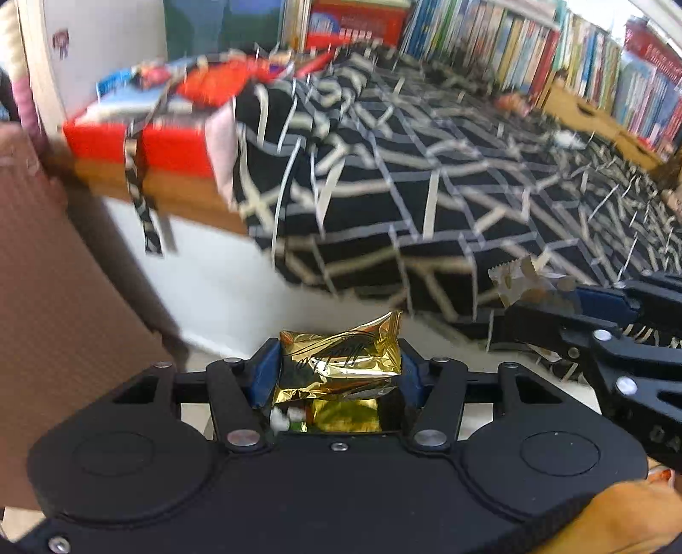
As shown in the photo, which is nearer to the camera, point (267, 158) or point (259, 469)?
point (259, 469)

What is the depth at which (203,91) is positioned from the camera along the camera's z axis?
0.266 m

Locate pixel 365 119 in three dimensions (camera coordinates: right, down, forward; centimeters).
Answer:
(3.5, -19.8, 38.9)

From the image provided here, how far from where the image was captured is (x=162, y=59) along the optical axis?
1.277 ft

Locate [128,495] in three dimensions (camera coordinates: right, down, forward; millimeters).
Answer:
(-37, 40, 36)

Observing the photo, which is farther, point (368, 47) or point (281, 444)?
point (368, 47)

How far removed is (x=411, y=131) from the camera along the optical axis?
38.6cm

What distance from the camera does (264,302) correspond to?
0.491m

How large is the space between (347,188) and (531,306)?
0.681ft

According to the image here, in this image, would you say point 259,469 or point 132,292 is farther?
point 132,292

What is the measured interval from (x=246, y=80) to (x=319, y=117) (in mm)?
95

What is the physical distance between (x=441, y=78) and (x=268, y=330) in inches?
24.27

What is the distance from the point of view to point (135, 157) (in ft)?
0.881

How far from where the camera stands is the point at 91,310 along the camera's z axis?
1.252 ft

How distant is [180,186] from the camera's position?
0.957ft

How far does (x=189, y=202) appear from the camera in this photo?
300 millimetres

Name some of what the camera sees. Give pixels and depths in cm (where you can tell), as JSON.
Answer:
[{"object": "brown panel", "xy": [64, 320]}, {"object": "crinkled gold foil wrapper", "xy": [341, 362], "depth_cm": 12.0}]

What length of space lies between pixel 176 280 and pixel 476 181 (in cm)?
51.8
